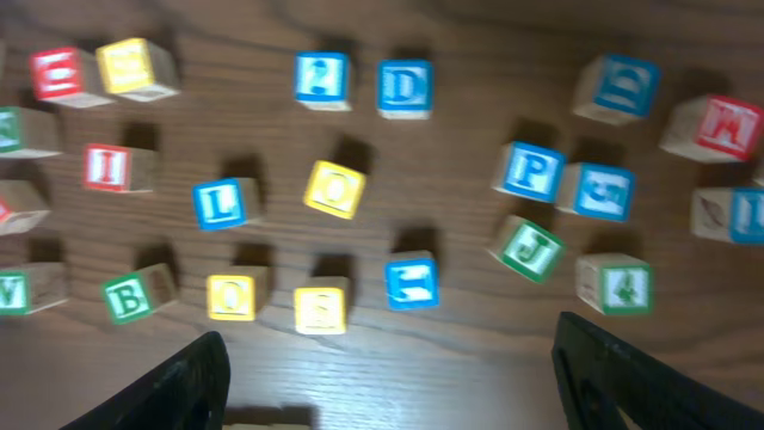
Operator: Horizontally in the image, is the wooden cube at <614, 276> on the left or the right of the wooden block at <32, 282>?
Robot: Right
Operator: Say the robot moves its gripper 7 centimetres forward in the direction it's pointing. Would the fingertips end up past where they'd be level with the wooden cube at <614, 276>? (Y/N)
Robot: N
